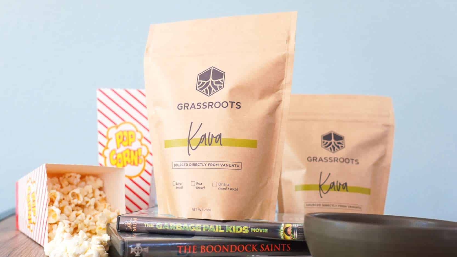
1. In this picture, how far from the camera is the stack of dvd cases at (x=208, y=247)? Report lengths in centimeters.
roughly 54.2 cm
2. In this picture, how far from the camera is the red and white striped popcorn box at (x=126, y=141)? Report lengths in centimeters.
roughly 76.4 cm
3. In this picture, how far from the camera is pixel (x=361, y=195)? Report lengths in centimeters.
roughly 75.6 cm
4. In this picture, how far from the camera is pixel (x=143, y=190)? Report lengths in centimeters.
roughly 76.7 cm
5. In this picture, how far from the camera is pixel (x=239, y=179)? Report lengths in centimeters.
roughly 58.3 cm
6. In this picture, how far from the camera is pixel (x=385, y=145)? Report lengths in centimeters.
roughly 76.9 cm
